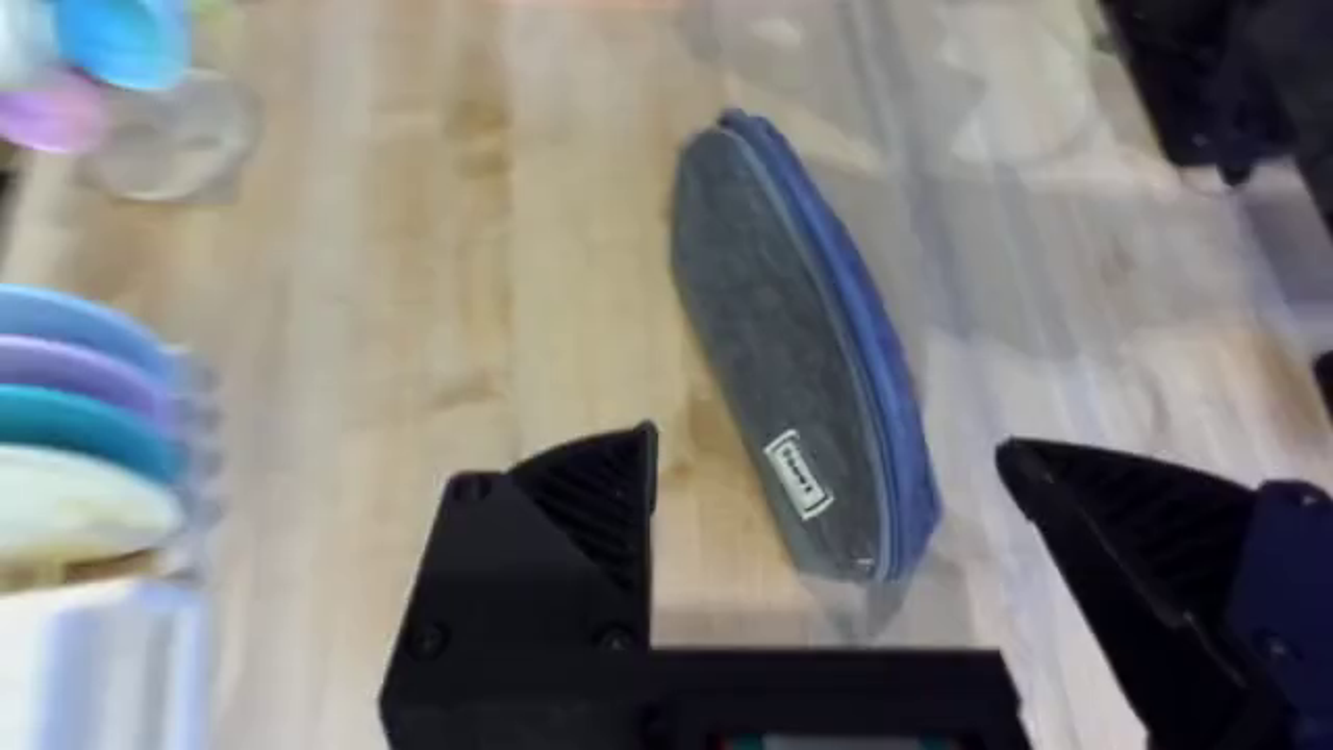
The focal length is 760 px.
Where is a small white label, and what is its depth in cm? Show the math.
Position in the image: (813, 498)
Opposite edges: (778, 437), (819, 512)
Span in the image = √((819 - 778)² + (512 - 437)²) = 85 px
Physical span ≈ 3.5 cm
Distance from the camera = focal length × physical span / span in the image = 760 × 3.5 / 85 = 31.3 cm
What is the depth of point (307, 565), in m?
0.379
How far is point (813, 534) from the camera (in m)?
0.323
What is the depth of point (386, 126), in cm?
46.6
